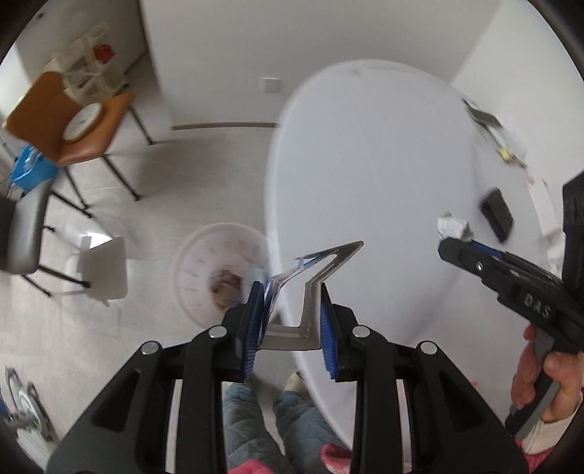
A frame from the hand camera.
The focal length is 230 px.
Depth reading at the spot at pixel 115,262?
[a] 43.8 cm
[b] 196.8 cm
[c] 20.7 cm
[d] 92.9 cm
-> [d]
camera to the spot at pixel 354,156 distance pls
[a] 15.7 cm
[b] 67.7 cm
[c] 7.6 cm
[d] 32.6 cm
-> [d]
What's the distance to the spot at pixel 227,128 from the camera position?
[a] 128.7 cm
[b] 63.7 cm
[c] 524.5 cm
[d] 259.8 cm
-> [a]
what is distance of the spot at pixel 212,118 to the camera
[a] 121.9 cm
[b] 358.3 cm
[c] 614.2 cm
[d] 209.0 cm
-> [a]
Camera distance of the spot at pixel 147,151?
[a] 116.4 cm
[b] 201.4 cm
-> [a]
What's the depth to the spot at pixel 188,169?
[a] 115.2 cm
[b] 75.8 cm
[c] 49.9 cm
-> [a]
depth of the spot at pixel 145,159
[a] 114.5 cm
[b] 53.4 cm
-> [a]
